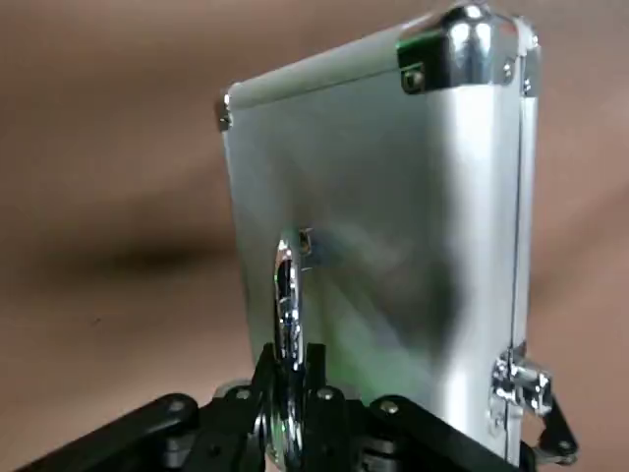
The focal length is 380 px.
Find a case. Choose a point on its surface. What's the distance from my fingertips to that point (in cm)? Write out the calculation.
Where the fingertips would meet: at (296, 365), depth ≈ 15.6 cm
Case: at (380, 152), depth ≈ 13.7 cm
Ahead = object depth − fingertip depth = 13.7 − 15.6 = -1.9 cm
Right of the fingertips ≈ 3.1 cm
Down from the fingertips ≈ -8.2 cm
Distance = √(ahead² + right² + down²) = √((-1.9)² + 3.1² + (-8.2)²) = 9.0 cm
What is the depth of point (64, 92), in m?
0.33
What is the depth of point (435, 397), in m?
0.15
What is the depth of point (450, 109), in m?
0.12
